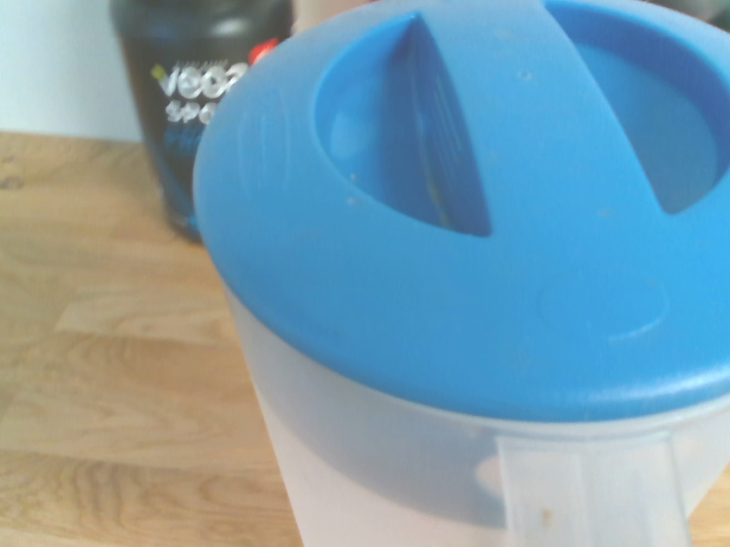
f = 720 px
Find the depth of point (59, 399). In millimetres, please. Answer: That's 475 millimetres.
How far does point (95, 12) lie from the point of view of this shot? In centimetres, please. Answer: It's about 60.1 centimetres away.
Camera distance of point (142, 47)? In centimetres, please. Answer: I'd say 45.1 centimetres.
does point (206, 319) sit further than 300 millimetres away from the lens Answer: Yep
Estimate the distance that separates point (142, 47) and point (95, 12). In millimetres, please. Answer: roughly 189 millimetres
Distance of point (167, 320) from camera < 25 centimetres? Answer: Nope
